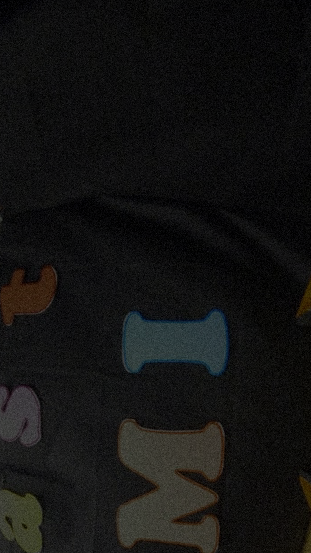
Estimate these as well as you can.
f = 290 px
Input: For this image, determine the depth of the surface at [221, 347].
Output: 69.6 cm
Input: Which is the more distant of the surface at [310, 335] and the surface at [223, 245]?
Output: the surface at [223, 245]
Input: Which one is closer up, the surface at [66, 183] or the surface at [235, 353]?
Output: the surface at [235, 353]
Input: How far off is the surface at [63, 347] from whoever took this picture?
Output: 78.0 cm
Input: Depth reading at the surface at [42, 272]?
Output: 90.7 cm
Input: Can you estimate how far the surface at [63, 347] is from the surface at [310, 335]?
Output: 80.0 cm
